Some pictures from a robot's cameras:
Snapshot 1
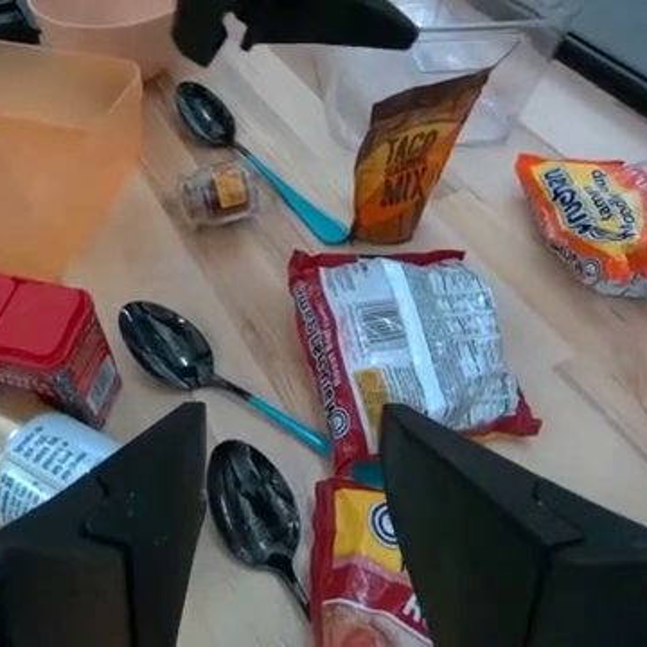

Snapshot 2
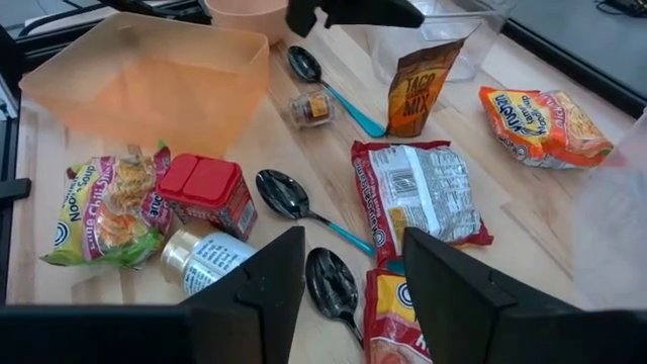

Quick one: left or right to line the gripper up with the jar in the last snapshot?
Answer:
Left
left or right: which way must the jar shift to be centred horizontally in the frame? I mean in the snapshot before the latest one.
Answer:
Right
